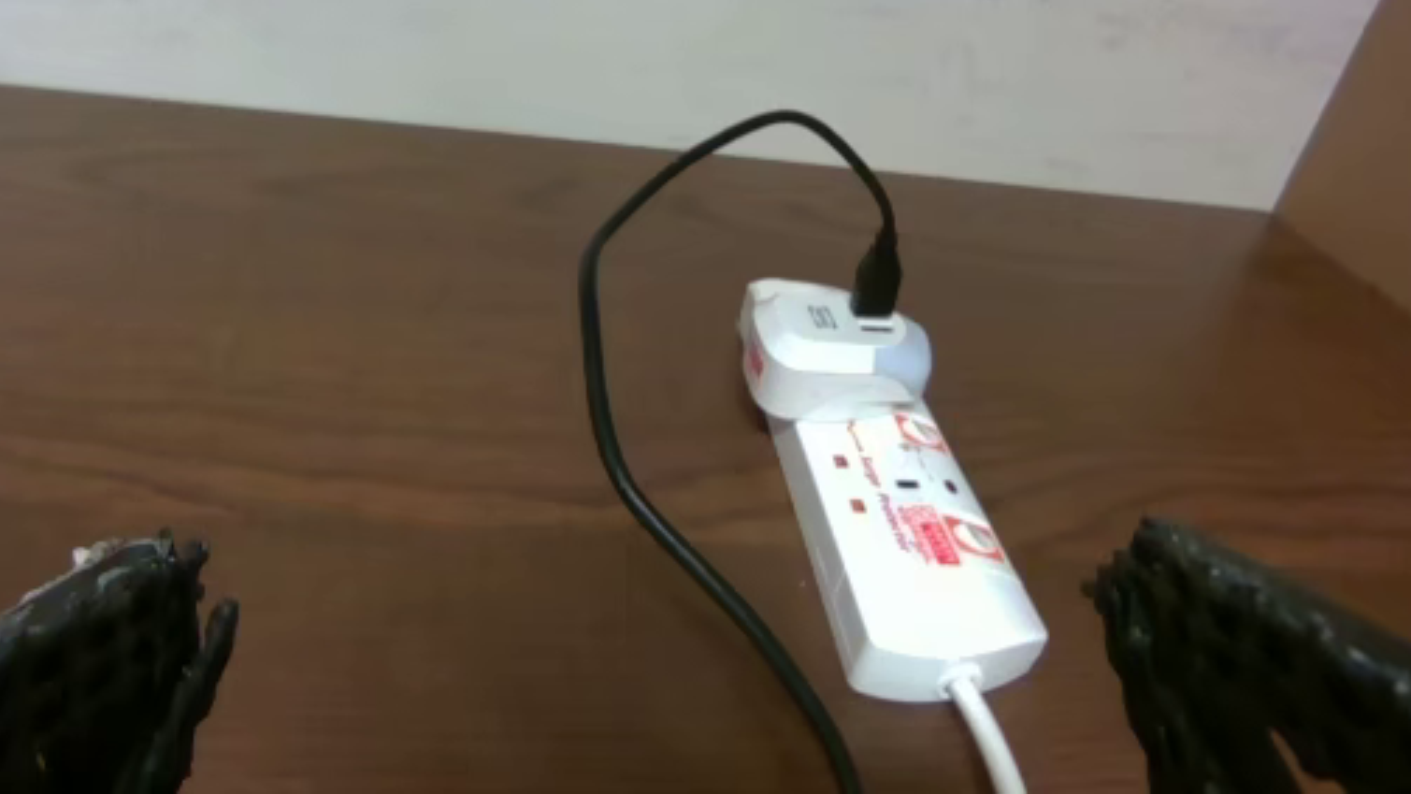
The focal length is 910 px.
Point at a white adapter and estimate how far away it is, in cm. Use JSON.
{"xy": [935, 621], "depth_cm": 27.1}
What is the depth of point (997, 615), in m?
0.275
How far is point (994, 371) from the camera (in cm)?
43.7
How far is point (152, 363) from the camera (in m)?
0.361
